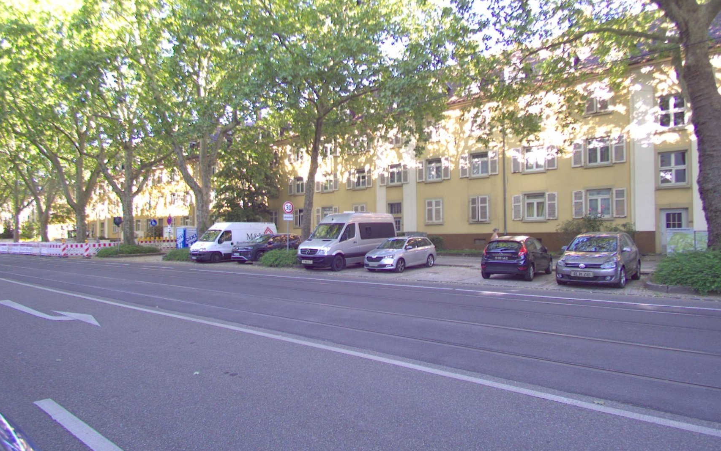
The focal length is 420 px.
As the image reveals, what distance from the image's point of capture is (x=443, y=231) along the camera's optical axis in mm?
29863

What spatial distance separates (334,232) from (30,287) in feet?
39.0

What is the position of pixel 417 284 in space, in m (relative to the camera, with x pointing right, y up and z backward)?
(1.76, -1.77, -13.08)

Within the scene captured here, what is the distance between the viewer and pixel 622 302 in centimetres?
886

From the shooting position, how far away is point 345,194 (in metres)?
35.3

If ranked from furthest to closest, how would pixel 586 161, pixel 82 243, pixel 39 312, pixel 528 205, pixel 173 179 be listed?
pixel 173 179 → pixel 82 243 → pixel 528 205 → pixel 586 161 → pixel 39 312

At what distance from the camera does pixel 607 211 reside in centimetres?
2424

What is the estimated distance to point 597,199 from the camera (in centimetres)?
2452

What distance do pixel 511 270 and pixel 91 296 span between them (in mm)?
12324

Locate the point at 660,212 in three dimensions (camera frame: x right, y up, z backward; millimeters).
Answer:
(15660, 685, -22472)

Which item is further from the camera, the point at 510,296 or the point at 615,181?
the point at 615,181

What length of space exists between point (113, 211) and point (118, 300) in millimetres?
60054

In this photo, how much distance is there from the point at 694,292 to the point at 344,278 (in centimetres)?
1030

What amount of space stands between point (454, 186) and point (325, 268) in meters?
14.6

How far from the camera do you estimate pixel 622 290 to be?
1191cm

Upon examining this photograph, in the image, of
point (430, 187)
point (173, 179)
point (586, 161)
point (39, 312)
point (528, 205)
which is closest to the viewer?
point (39, 312)

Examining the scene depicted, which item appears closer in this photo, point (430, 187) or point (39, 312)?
point (39, 312)

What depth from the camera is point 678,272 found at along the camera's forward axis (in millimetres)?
11564

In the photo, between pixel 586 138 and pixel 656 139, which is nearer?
pixel 656 139

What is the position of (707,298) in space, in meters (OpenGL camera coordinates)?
(8.42, -1.72, -10.50)

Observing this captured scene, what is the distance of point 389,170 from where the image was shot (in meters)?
32.8

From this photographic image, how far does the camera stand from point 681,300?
386 inches

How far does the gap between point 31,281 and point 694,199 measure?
95.9 feet
